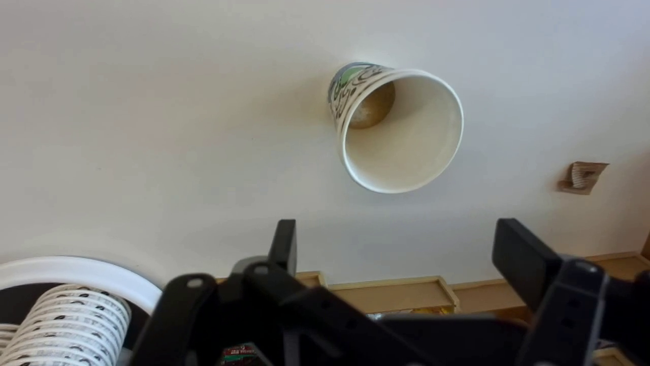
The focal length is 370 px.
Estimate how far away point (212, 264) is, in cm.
42.3
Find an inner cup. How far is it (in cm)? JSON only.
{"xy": [416, 132], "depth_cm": 31.1}
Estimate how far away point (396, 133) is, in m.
0.336
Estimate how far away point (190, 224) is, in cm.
39.4
